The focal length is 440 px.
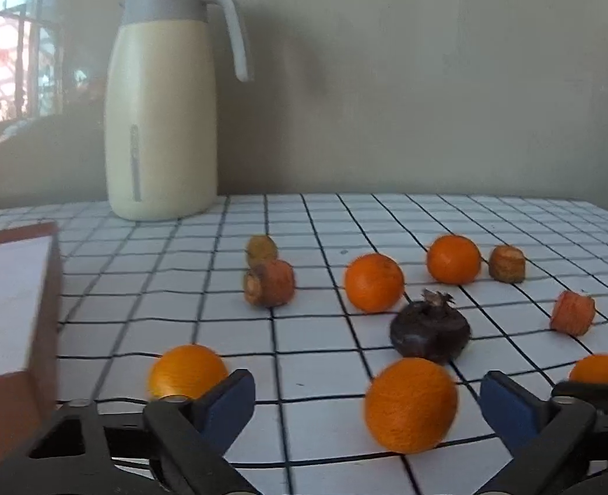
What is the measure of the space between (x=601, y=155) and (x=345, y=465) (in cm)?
75.1

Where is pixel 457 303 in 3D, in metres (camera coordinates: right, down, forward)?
(0.109, 0.040, 0.298)

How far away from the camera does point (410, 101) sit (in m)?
0.594

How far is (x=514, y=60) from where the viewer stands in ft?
1.911

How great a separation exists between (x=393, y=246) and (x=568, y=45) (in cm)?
51.5

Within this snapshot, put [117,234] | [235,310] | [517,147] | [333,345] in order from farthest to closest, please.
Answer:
1. [517,147]
2. [117,234]
3. [235,310]
4. [333,345]

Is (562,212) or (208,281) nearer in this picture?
(208,281)

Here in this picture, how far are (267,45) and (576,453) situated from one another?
1.937 ft

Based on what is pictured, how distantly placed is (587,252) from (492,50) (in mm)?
355

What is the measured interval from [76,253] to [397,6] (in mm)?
516

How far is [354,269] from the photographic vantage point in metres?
0.280

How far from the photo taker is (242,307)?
0.292 m

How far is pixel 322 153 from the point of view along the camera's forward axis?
609 mm

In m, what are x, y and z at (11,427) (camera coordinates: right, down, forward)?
(-0.124, 0.069, 0.138)

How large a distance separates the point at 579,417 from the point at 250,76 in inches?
18.02

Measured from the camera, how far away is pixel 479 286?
12.76 inches

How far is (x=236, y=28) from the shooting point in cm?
42.9

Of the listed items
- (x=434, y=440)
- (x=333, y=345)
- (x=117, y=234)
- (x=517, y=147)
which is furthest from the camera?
(x=517, y=147)

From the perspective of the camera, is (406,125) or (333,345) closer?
(333,345)

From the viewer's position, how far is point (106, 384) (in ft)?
0.683

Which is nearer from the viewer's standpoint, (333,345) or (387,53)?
(333,345)

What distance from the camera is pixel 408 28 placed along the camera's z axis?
22.02 inches

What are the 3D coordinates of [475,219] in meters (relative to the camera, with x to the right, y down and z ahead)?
(0.208, -0.035, 0.503)
